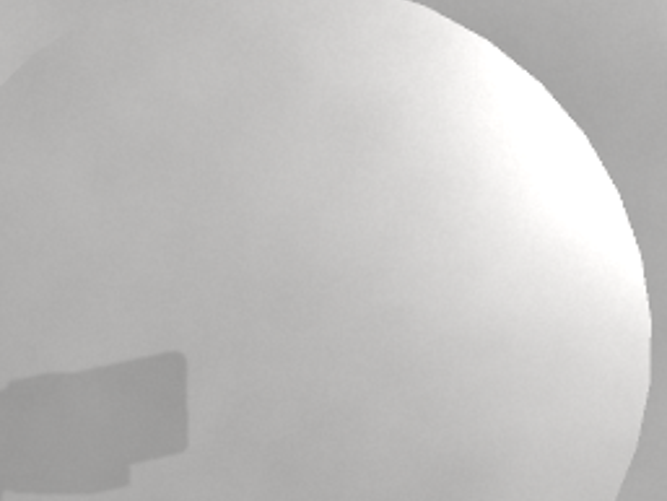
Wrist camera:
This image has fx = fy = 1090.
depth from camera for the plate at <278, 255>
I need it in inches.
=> 8.5
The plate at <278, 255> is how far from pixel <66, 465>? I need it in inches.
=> 2.5
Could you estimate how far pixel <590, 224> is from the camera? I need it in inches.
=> 8.6
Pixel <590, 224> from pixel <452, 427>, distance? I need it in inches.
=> 1.9
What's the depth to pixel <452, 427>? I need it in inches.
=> 8.9
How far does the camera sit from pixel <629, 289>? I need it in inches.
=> 8.7
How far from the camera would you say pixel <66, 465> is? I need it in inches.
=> 8.8
